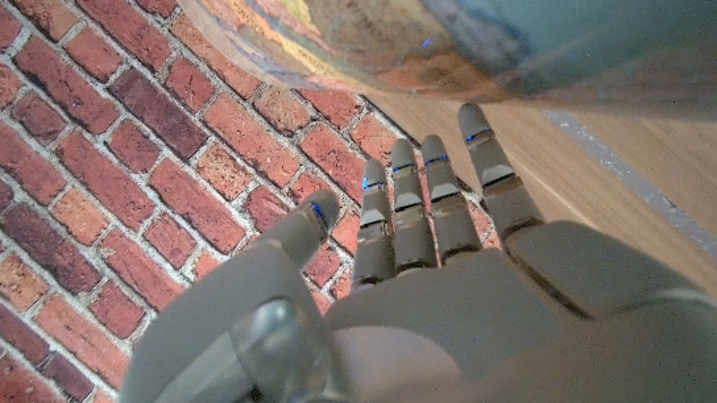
sensor-to-spot at (469,175) distance	18.3 inches
the spot at (153,252) depth	19.4 inches
the spot at (158,119) ↔ the spot at (438,121) distance	17.9 inches
depth at the spot at (438,121)	15.3 inches
nearer to lens (the spot at (158,119) / the spot at (513,140))	the spot at (513,140)
closer one (the spot at (649,186), the spot at (247,228))	the spot at (649,186)
distance between the spot at (513,140) and the spot at (247,228)	16.1 inches
